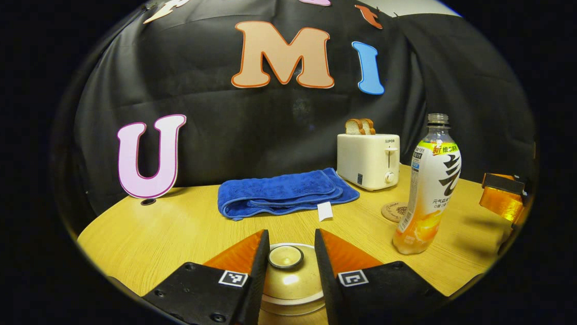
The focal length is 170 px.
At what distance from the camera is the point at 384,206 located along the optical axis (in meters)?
0.299

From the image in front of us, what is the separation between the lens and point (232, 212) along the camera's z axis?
0.314 meters

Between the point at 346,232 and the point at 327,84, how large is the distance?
1.657 ft

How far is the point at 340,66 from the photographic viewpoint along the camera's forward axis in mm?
486

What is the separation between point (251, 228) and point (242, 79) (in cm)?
45.2

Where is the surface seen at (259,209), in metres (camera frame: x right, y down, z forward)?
(-0.058, 0.107, 0.317)

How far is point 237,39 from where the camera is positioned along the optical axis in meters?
0.377

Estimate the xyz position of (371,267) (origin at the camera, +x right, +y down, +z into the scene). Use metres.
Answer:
(0.044, 0.064, 0.063)

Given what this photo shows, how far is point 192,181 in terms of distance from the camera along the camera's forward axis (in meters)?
0.501

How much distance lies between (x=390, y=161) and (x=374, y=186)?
0.083 m

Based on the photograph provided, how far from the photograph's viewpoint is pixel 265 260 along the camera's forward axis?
10.3cm

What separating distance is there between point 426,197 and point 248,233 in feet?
0.885

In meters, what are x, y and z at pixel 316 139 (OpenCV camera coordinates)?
(0.095, -0.089, 0.557)

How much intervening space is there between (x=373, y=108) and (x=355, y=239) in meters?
0.560

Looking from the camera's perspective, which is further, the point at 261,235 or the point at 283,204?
the point at 283,204

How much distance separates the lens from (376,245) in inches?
7.36

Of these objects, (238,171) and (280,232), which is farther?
(238,171)

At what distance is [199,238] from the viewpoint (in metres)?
0.227

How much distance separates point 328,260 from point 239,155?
19.06 inches

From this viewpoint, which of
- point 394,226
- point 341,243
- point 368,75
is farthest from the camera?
point 368,75

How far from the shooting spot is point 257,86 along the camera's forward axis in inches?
17.50

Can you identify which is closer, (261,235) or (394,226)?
(261,235)

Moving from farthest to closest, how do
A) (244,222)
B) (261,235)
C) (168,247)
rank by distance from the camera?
1. (244,222)
2. (168,247)
3. (261,235)
